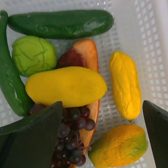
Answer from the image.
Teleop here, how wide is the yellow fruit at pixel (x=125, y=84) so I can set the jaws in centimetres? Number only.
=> 4.7
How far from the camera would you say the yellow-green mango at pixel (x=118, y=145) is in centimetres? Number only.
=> 21.4
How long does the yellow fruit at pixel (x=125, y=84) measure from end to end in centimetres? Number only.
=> 12.1
